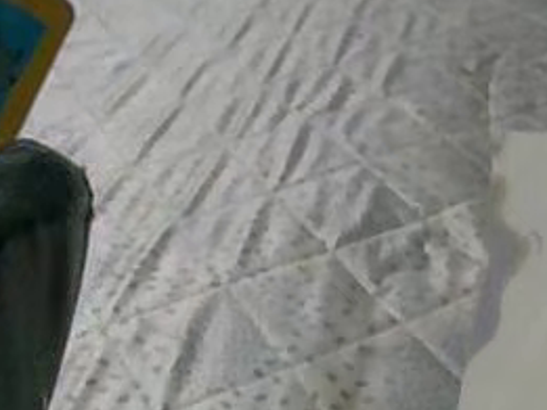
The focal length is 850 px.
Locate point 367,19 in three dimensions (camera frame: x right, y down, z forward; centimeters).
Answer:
(12.1, -23.9, 107.9)

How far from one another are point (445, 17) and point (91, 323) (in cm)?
64.2

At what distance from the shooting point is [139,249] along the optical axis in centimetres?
72.3

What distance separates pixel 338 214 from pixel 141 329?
206 mm

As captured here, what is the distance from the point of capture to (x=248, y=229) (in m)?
0.74

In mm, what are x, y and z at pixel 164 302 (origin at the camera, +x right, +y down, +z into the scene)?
(-85, 75, 672)

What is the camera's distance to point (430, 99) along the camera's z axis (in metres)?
0.91

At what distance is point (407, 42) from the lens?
3.359 feet

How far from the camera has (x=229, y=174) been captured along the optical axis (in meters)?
0.81

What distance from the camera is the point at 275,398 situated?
592mm

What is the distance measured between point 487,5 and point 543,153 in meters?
0.51

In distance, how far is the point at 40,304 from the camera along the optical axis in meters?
0.09

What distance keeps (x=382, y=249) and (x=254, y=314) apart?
0.13 m

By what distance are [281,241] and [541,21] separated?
1.742ft

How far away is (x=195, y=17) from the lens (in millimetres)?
1107

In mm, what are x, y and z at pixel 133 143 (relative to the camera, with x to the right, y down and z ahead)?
(-141, -63, 862)

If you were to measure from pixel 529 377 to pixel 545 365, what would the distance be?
11 mm

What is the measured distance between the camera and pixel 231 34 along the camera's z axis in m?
1.06
